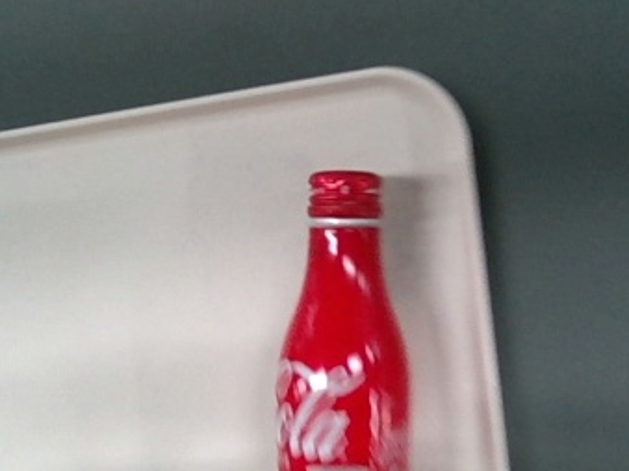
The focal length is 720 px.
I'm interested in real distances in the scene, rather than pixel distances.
- line length point (75, 89) to point (128, 41): 35 mm.
- camera proximity point (299, 314) vs point (75, 89): Point (299, 314).
- point (75, 290) depth: 345 mm.
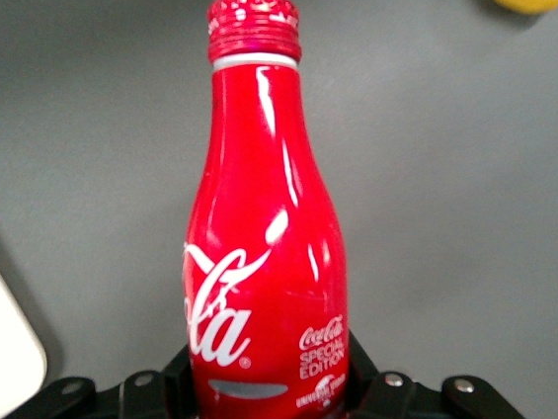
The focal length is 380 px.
- line length point (54, 247) to point (416, 171): 308 mm.
- point (360, 269) depth: 335 mm.
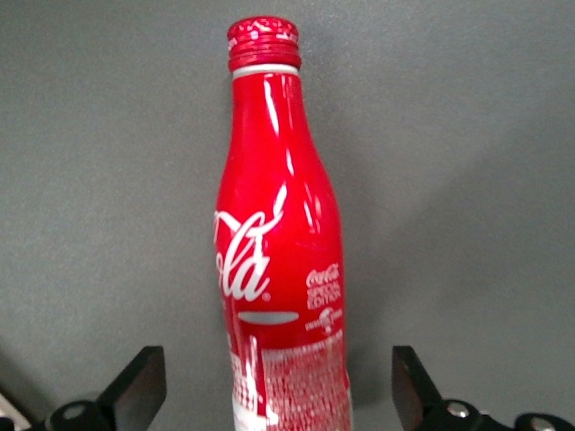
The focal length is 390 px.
- line length point (379, 167) to point (290, 362): 97 mm.
- point (464, 234) depth: 184 mm.
